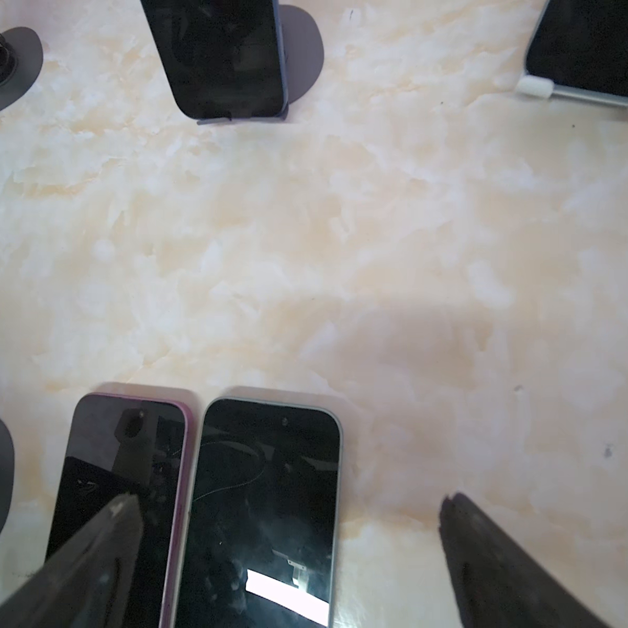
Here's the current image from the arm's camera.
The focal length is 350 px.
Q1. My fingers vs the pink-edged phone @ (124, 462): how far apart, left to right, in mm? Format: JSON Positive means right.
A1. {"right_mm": -82}

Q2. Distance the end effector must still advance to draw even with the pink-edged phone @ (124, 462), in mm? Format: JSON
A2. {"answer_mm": 71}

